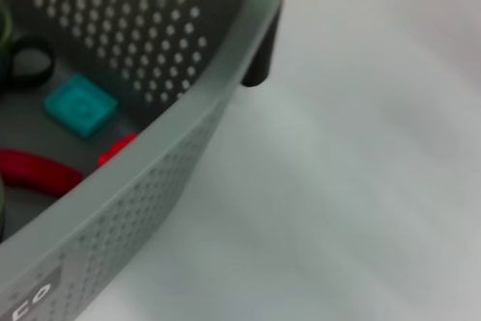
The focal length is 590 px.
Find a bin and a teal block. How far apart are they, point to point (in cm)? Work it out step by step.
Bin: pixel (167, 193), depth ~ 28.8 cm
Teal block: pixel (81, 105), depth ~ 35.7 cm
Gap in the image plane ~ 8.2 cm
Depth gap = 35.7 - 28.8 = 6.9 cm
Straight-line distance = sqrt(gap in the image plane**2 + depth gap**2) = sqrt(8.2**2 + 6.9**2) = 10.7 cm
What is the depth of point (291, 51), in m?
0.462
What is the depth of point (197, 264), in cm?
34.8
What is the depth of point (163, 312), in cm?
32.6
